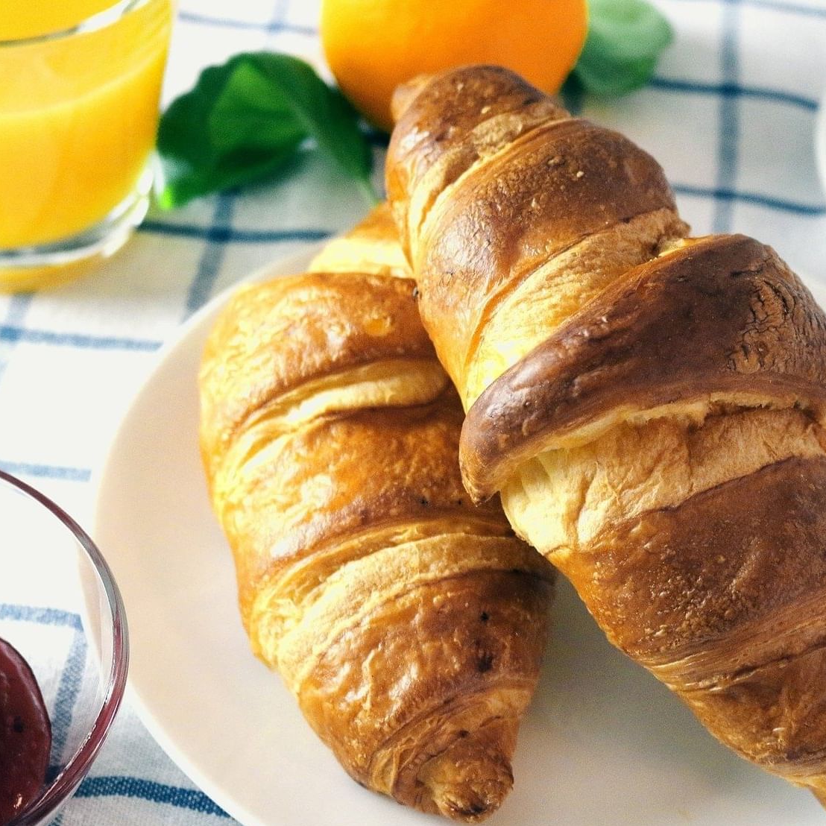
Input: Which sits further from the lens, the green herb leaf at (255, 127) or the pale golden croissant at (662, 437)?
Options: the pale golden croissant | the green herb leaf
Output: the green herb leaf
